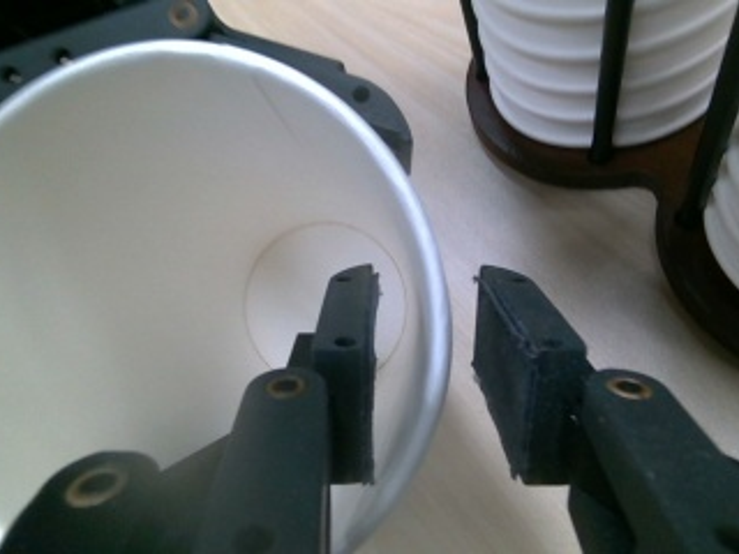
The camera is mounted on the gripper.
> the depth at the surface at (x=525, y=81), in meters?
Approx. 0.167 m
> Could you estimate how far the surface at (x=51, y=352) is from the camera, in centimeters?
Approx. 9.4 cm
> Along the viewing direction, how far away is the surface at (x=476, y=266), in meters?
Approx. 0.189 m
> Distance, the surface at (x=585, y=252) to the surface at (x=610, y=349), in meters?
Approx. 0.036 m
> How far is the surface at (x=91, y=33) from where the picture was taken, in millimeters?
Approx. 116 mm
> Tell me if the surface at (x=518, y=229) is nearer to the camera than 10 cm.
No
